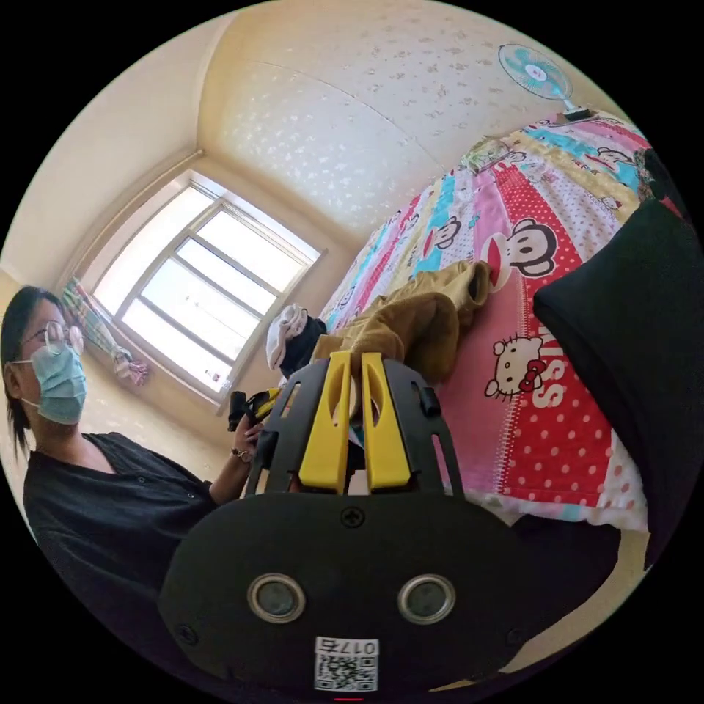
| the point at (241, 341) behind the point at (400, 402) (depth) | 148 cm |
| greater camera distance (the point at (225, 378), the point at (499, 468)) | The point at (225, 378) |
| the point at (431, 264) z-depth | 49 cm |
| shallower of the point at (507, 479) and the point at (242, 337) | The point at (507, 479) |
